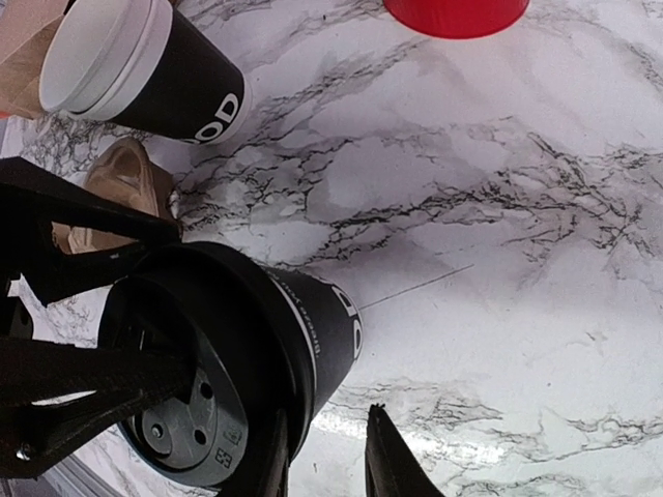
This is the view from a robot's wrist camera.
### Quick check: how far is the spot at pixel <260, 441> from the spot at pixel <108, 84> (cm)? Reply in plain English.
The distance from the spot at pixel <260, 441> to the spot at pixel <108, 84> is 16.2 cm.

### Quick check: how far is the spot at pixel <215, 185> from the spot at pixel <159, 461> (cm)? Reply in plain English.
The distance from the spot at pixel <215, 185> to the spot at pixel <159, 461> is 18.8 cm.

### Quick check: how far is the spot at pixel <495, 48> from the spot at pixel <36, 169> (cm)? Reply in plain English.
The distance from the spot at pixel <495, 48> to the spot at pixel <36, 169> is 24.3 cm.

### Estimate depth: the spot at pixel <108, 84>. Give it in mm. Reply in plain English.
The distance between the lens and the spot at pixel <108, 84> is 136 mm.

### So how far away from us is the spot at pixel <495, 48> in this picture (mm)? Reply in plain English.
The distance between the lens and the spot at pixel <495, 48> is 176 mm.

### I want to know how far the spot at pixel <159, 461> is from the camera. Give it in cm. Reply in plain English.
The distance between the lens and the spot at pixel <159, 461> is 9.8 cm.

